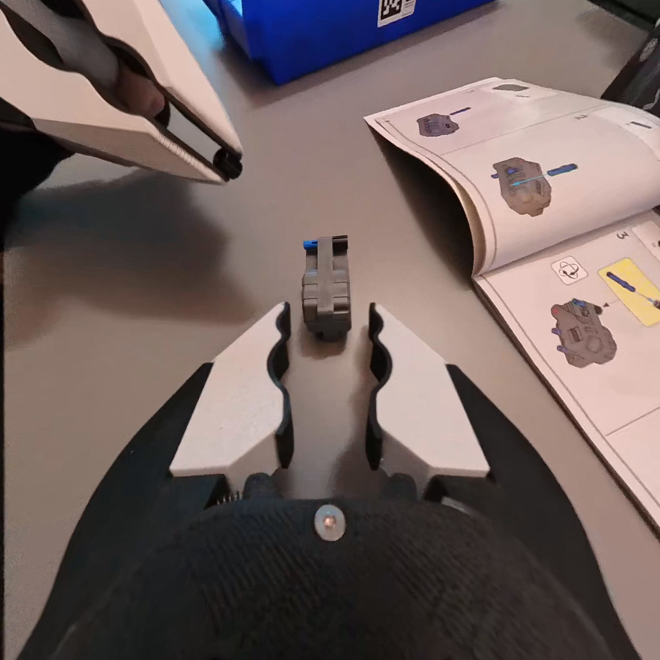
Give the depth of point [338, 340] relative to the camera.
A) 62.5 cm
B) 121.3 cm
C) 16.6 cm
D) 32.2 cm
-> C) 16.6 cm
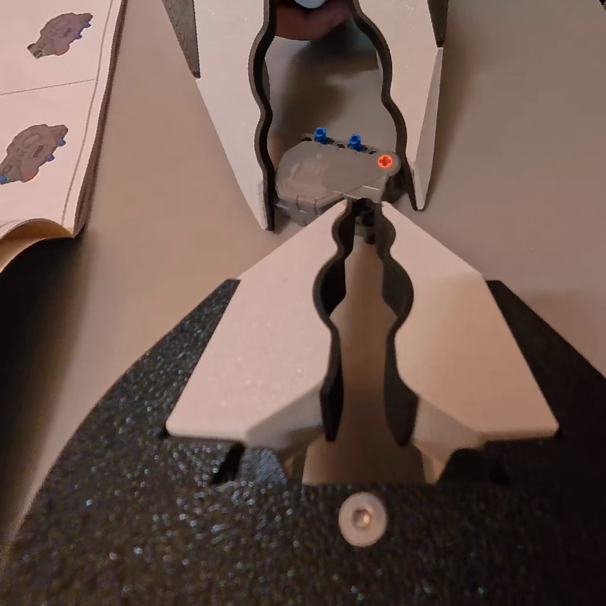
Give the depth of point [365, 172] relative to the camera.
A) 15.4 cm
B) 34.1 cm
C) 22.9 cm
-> A) 15.4 cm
